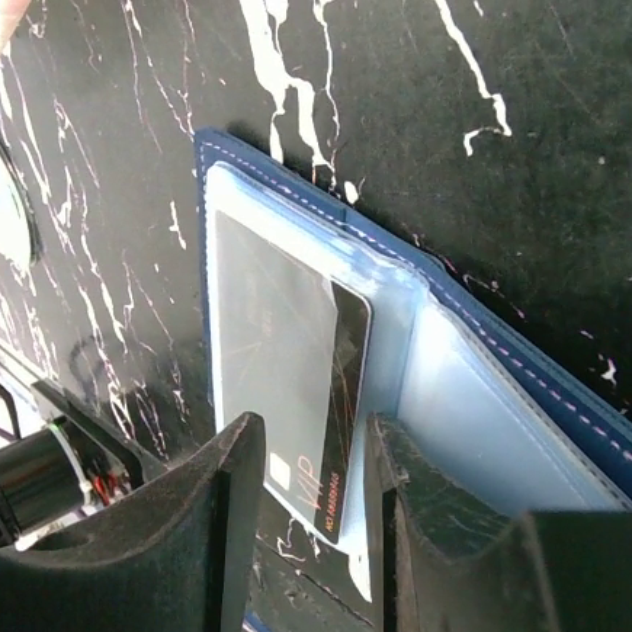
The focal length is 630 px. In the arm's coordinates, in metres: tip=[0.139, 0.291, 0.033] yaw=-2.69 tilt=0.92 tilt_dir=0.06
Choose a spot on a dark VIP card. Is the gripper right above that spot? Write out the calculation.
Dark VIP card: pixel (292, 317)
Going straight down, the gripper lands at: (330, 415)
Gap right in the image ≈ -0.013 m
Gap up in the image ≈ 0.022 m
Image right, in the arm's axes = (cos(yaw), sin(yaw)) = (cos(-2.69), sin(-2.69)) = (-0.900, -0.436)
Image up, in the arm's axes = (-sin(yaw), cos(yaw)) = (0.436, -0.900)
Move = gap right × image right + gap up × image up = -0.013 × (-0.900, -0.436) + 0.022 × (0.436, -0.900) = (0.021, -0.014) m
New position = tip + move = (0.139, 0.291) + (0.021, -0.014) = (0.160, 0.277) m
Length of the move = √(0.021² + (-0.014)²) = 0.025 m
Lined up (within 0.02 m)? 0.025 ≥ 0.02, so no
